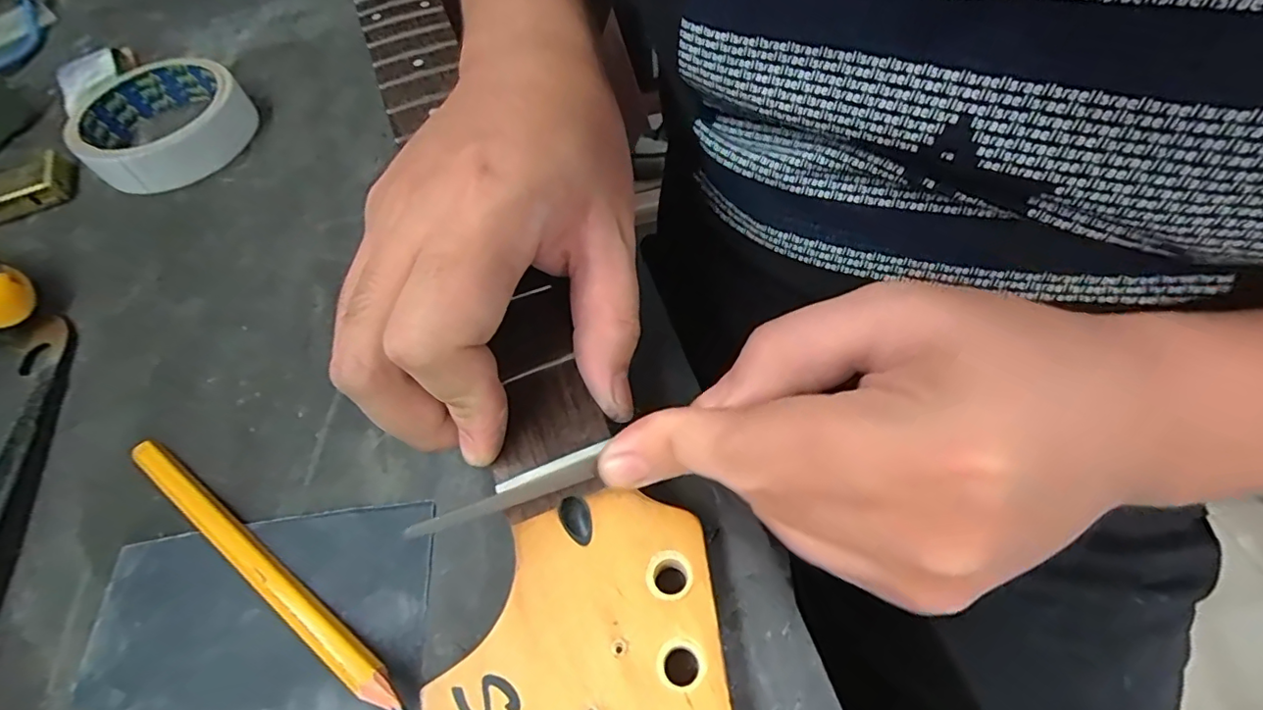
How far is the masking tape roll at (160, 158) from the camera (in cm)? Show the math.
Edge pixels: (64, 126), (259, 126)
Physical size ≈ 11.2 cm
Size in pixels = 259 - 64 = 195 px
Focal length ≈ 560 px
Depth = focal length * physical size / size in pixels = 560 * 11.2 / 195 = 32.2 cm
